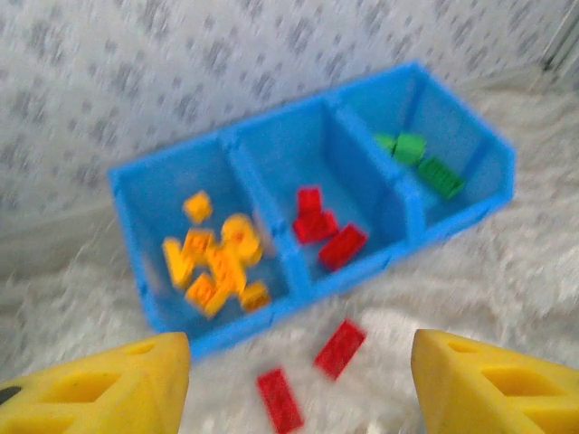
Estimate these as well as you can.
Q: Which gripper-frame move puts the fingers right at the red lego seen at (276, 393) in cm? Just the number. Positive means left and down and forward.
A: (+2.2, +26.1, +19.0)
